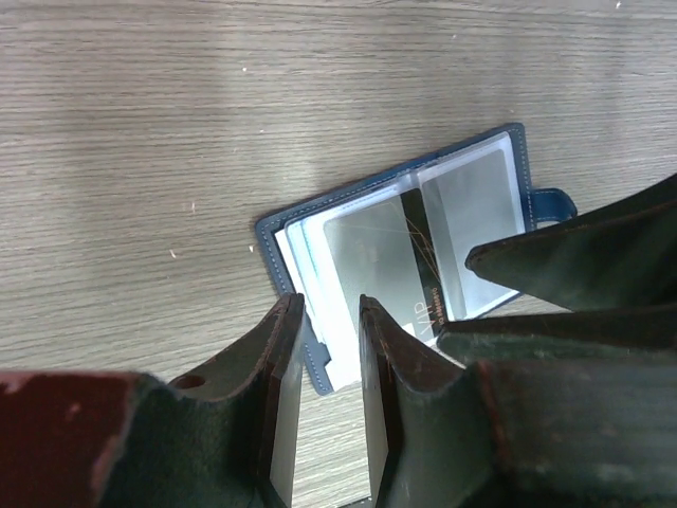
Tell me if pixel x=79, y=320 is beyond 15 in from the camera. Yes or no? no
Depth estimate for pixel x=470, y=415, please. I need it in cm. 3.9 cm
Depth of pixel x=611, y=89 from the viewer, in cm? 24.9 cm
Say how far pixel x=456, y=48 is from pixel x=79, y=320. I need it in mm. 216 mm
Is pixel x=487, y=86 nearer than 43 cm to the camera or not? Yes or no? yes
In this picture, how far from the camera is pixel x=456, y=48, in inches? 8.1 in
